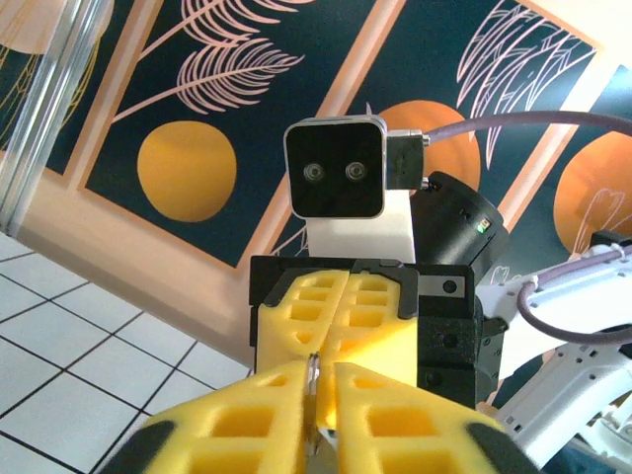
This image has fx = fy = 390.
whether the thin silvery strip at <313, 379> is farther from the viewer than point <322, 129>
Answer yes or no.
no
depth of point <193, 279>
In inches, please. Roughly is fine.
28 inches
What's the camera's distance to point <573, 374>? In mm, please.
387 millimeters
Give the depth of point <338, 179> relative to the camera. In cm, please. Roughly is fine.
17 centimeters
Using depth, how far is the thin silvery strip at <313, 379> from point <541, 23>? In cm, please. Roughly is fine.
74 centimeters
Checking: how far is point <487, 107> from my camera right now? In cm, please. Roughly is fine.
64 centimeters
